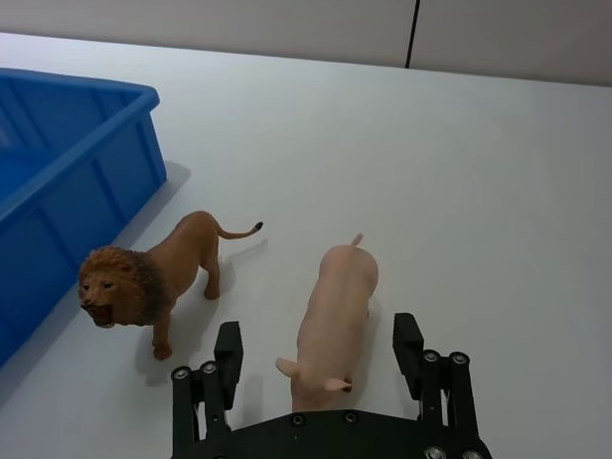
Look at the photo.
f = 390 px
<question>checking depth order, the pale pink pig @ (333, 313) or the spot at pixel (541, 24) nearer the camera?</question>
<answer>the pale pink pig @ (333, 313)</answer>
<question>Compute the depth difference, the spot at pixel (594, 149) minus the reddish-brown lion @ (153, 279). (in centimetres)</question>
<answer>approx. 16.0 centimeters</answer>
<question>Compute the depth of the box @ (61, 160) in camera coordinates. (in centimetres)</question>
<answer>approx. 21.3 centimeters</answer>
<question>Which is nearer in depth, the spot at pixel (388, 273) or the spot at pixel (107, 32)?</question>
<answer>the spot at pixel (388, 273)</answer>
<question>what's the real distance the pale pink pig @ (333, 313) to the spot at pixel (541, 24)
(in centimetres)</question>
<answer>approx. 40.4 centimeters</answer>
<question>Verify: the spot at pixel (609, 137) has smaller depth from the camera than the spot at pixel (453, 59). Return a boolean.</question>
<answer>true</answer>
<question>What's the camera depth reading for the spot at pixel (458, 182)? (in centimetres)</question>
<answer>approx. 30.5 centimeters</answer>
